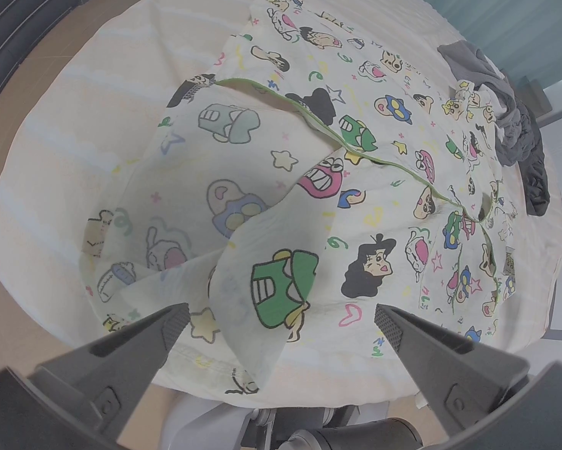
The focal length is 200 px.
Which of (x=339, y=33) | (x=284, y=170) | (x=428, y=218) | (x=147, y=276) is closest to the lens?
(x=147, y=276)

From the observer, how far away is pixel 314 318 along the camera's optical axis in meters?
0.140

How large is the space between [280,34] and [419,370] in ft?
1.022

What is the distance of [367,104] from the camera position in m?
0.195

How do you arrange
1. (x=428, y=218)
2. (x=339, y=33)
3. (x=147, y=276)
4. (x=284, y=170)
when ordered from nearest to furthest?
1. (x=147, y=276)
2. (x=284, y=170)
3. (x=428, y=218)
4. (x=339, y=33)

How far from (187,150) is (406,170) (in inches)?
8.52

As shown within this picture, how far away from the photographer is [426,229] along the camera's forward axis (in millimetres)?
180

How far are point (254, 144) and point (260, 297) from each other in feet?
0.363

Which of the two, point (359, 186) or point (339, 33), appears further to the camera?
point (339, 33)

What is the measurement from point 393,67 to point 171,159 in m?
0.338

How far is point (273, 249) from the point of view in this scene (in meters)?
0.125

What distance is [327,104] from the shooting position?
162mm

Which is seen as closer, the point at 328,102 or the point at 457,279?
the point at 328,102

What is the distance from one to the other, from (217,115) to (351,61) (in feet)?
0.658

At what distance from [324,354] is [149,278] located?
149 millimetres

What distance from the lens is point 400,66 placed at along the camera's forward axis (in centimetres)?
23.3

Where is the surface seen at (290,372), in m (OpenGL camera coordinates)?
(0.007, -0.122, -0.143)

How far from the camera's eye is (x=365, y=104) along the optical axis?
0.194 meters

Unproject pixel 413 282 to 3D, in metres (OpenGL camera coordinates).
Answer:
(0.129, -0.058, -0.169)

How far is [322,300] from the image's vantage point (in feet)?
0.491

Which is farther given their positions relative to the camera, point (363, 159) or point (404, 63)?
point (404, 63)

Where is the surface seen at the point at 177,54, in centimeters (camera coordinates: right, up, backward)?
(-11.0, 17.8, -14.9)

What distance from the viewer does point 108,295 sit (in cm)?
11.5
